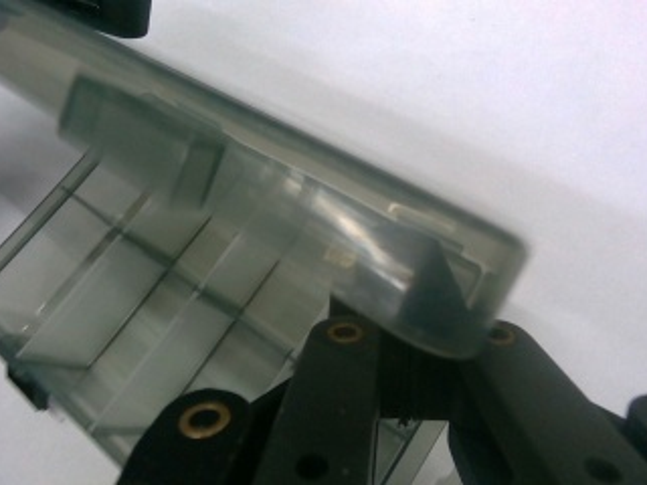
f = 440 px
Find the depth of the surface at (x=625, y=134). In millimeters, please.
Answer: 206
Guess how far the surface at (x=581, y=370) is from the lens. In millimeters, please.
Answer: 172
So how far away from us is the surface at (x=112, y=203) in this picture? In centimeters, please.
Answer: 23.1
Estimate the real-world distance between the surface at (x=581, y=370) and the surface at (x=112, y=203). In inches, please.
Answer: 9.1
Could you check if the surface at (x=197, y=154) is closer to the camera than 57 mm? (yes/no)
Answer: No.
